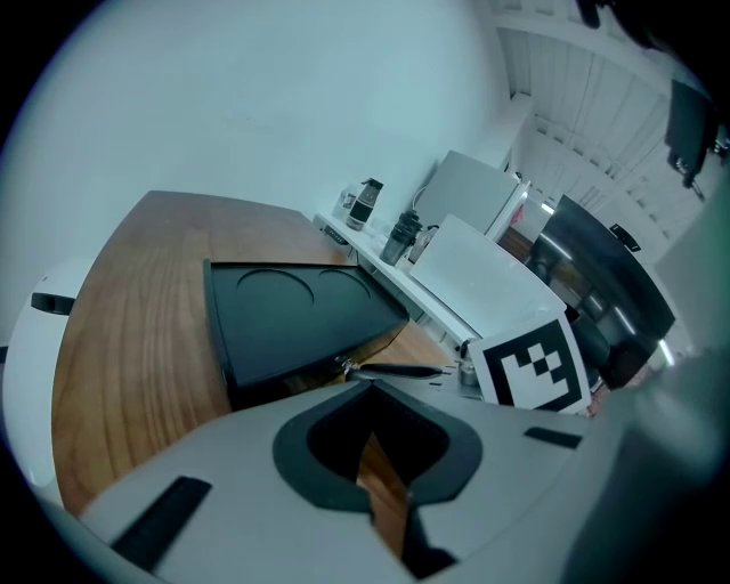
Depth reading at the box located at <290, 314>? I need it in mm. Digits only. 159
Which is the far one, point <237, 301> or the knob located at <343, 365>? knob located at <343, 365>
how far is the knob located at <343, 365> from the box located at <290, 314> in real life
I need it in mm. Digits only. 81
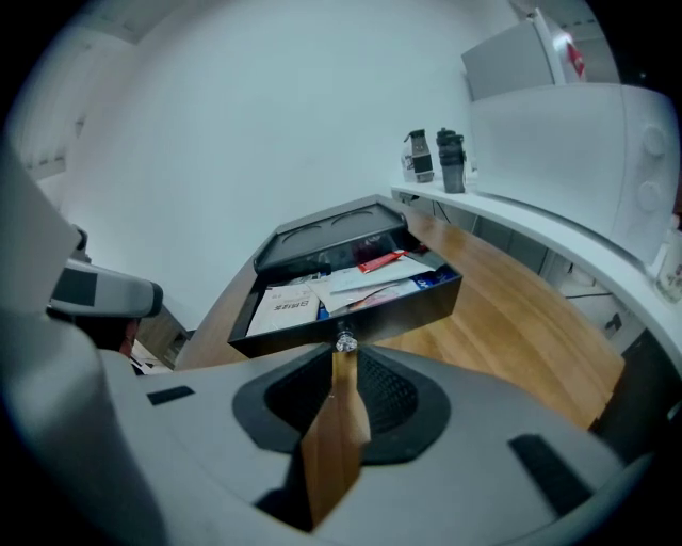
Depth reading at point <356, 263>? I need it in mm. Digits only. 244
Which is the far one, point <410, 337> or point <310, 172>? point <310, 172>
how far is point <407, 350> from point <310, 172> in real life
I need it in mm. Digits only. 874
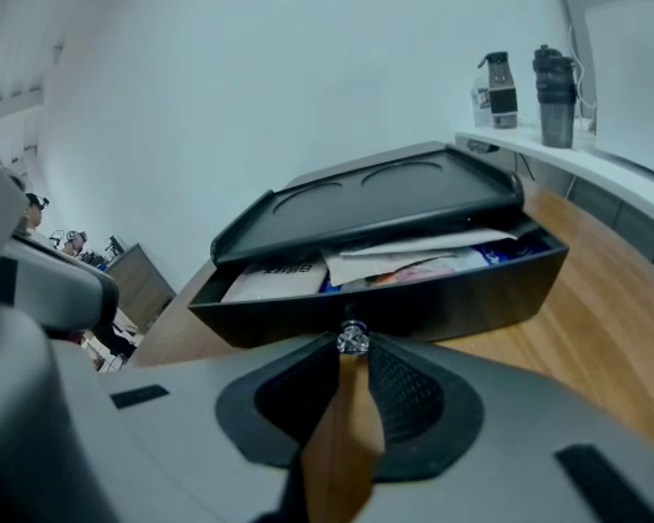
Depth reading at point <309, 279>? I need it in mm. Digits only. 149
Which is the far one, point <464, 129> or the drawer located at <455, 293>? point <464, 129>
how far is the small knob located at <353, 338> from the drawer located at <455, 293> in real life
I need it in mm. Digits only. 64
